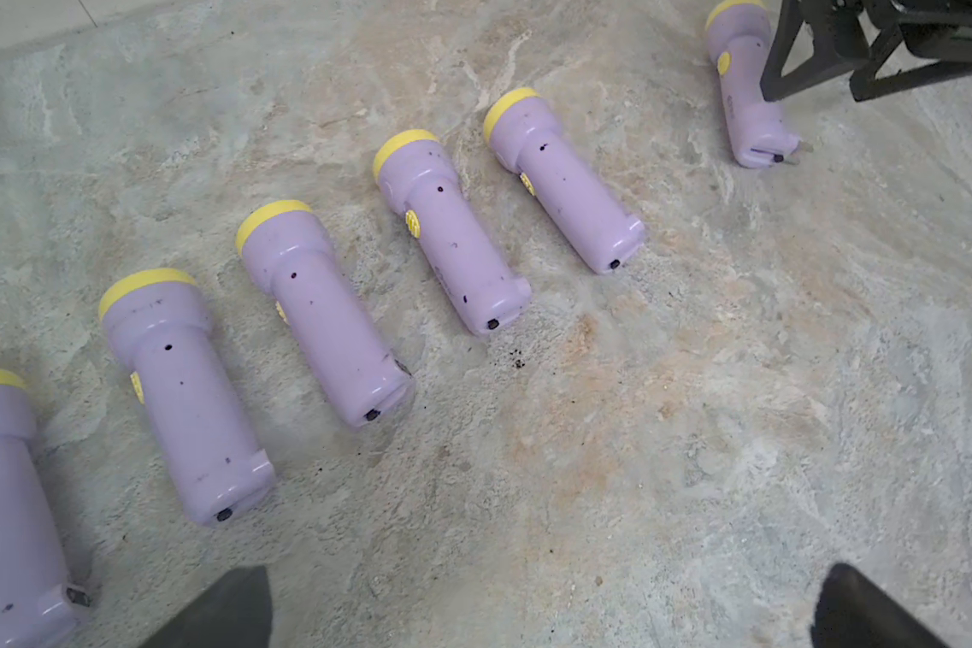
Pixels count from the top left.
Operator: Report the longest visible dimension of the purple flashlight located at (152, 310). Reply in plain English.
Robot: The length of the purple flashlight located at (152, 310) is about 12.2 cm.
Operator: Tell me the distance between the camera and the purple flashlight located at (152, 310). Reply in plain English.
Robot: In this image, the depth of the purple flashlight located at (152, 310) is roughly 27.7 cm.
